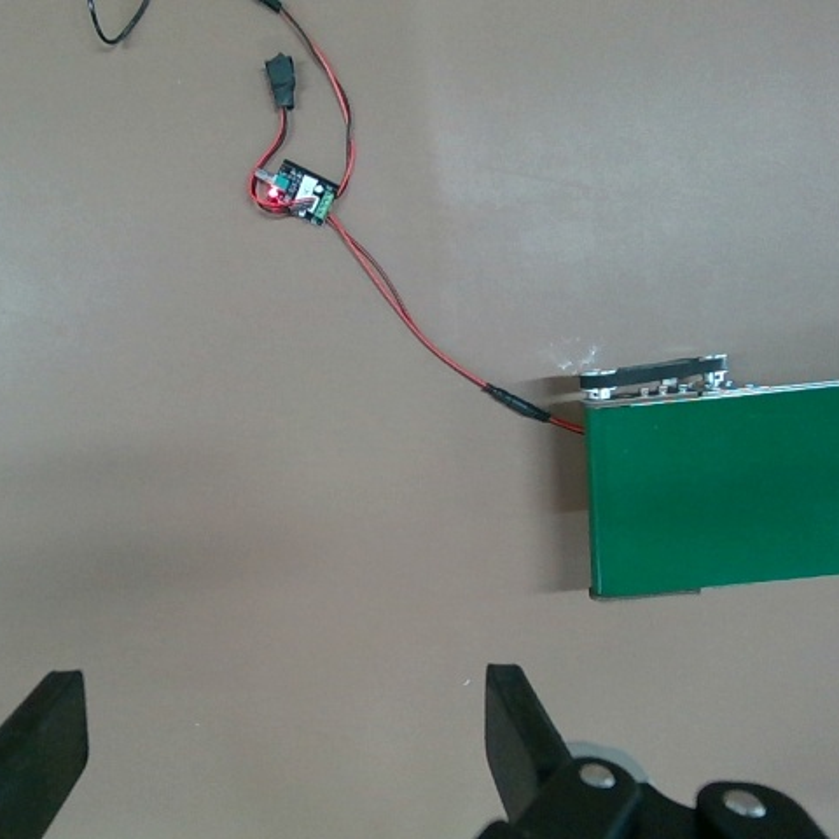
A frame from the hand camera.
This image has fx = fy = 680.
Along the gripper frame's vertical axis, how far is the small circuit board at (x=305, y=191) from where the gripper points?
up: 0.215 meters
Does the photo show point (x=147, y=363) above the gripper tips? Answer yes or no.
yes
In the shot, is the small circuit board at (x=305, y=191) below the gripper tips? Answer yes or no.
no
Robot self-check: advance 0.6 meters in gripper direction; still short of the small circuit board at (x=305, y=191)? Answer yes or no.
no
